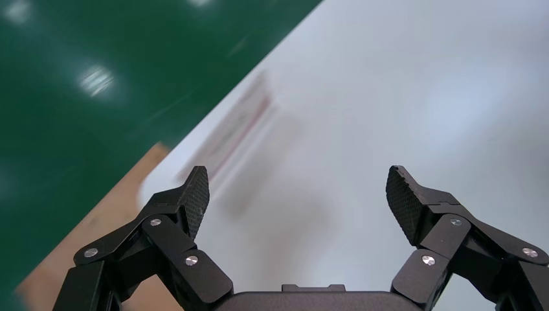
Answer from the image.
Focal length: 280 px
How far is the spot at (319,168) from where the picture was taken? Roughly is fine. 425 millimetres.
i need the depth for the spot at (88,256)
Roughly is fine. 90 millimetres.
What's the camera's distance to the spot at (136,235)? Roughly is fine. 104 millimetres.
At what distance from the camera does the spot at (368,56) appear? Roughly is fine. 483 millimetres.
